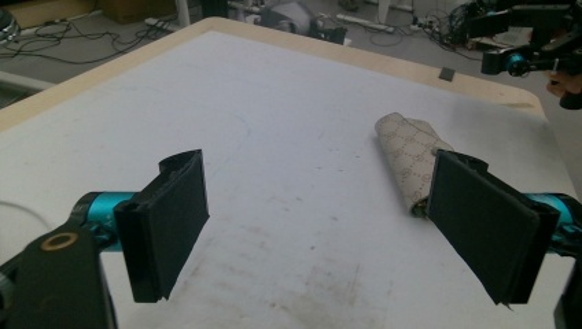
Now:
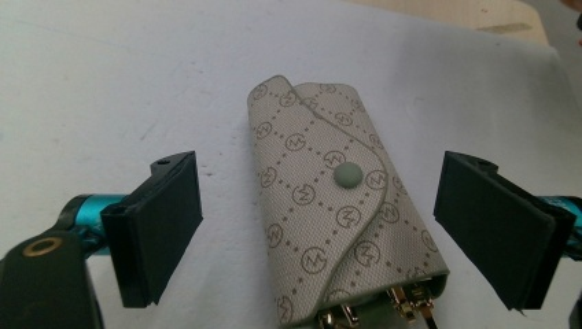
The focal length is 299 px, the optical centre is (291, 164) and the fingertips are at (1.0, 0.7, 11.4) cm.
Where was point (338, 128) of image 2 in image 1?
[430, 135]
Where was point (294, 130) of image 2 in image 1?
[408, 135]
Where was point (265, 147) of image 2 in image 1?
[394, 141]
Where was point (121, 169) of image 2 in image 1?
[313, 149]
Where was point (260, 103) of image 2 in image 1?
[386, 124]
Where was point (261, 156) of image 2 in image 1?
[392, 145]
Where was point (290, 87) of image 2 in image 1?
[402, 118]
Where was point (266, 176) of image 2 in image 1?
[397, 152]
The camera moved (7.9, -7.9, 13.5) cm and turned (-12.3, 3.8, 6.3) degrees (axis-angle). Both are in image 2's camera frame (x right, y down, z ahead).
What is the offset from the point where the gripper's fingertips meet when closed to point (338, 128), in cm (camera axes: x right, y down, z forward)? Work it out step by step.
Match in image 1: (430, 135)
Lens distortion: small
With the camera's turn undone = (430, 135) rotated by (12.3, -3.8, -6.3) degrees = (405, 55)
Disparity in y = 55 - 128 = -73 px
Pixels from centre = 55 - 164 = -109 px
Depth = (focal length · move down - pixels from centre · move ahead) / disparity = (299 · (-7.9) - (-109) · 13.5) / (-73) = (-2362.1 - (-1471.5)) / (-73) = -890.6 / (-73) = 12.2 cm
Right of the camera = (x - centre x) · depth / focal length = (338 - 291) · 12.2 / 299 = 1.9 cm
Down from the camera = (y - centre y) · depth / focal length = (128 - 164) · 12.2 / 299 = -1.5 cm
Offset = (right, down, depth) - fingertips = (1.9, -1.5, 12.2) - (1.0, 0.7, 11.4) = (0.9, -2.2, 0.8) cm
Is that point where the fingertips would close? no
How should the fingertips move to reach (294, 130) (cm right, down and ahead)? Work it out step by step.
Match in image 1: (408, 135)
Lens distortion: small
With the camera's turn undone = (408, 135) rotated by (12.3, -3.8, -6.3) degrees = (383, 57)
Disparity in x = 383 - 294 = 89 px
Pixels from centre = 383 - 291 = 92 px
Depth = (focal length · move right - pixels from centre · move ahead) / disparity = (299 · 7.9 - 92 · 13.5) / 89 = (2362.1 - 1242) / 89 = 1120.1 / 89 = 12.6 cm
Right of the camera = (x - centre x) · depth / focal length = (294 - 291) · 12.6 / 299 = 0.1 cm
Down from the camera = (y - centre y) · depth / focal length = (130 - 164) · 12.6 / 299 = -1.4 cm
Offset = (right, down, depth) - fingertips = (0.1, -1.4, 12.6) - (1.0, 0.7, 11.4) = (-0.9, -2.1, 1.2) cm
Is that point where the fingertips would close? no
